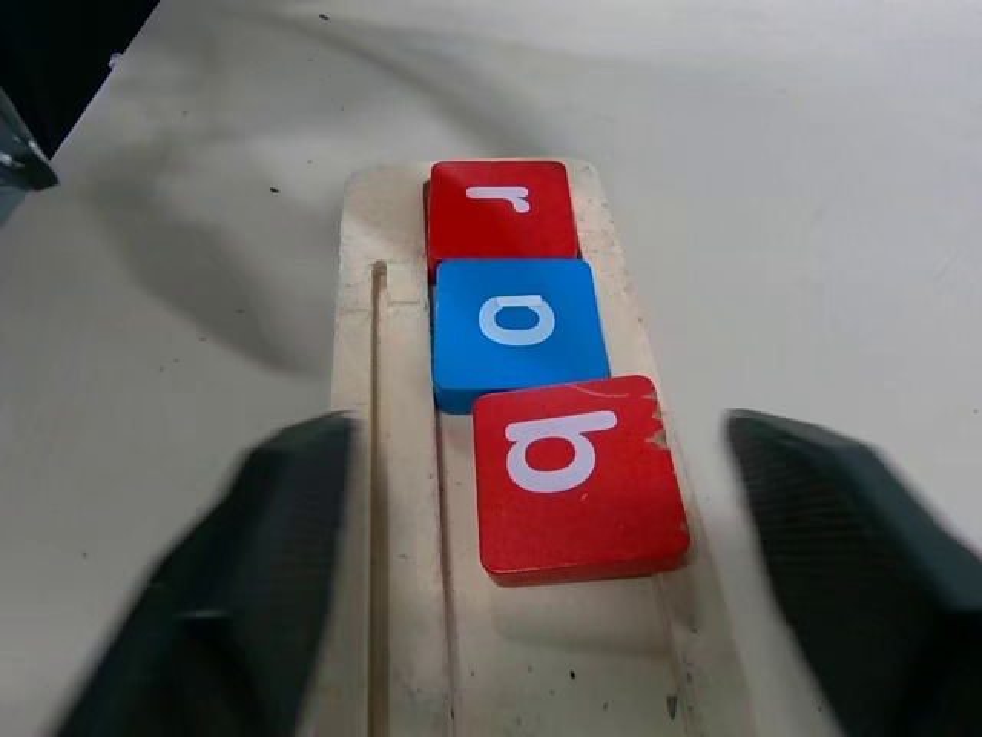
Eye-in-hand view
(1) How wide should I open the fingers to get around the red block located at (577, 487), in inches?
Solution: That'd be about 1.2 in.
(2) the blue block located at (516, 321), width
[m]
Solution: Approximately 0.031 m.
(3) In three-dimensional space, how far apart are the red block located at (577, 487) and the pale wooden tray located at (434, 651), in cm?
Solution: I get 3.1 cm.
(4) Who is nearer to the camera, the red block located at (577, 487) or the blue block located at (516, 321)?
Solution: Pretty sure it's the red block.
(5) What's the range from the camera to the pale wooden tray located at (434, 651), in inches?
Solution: Looks like 3.4 in.
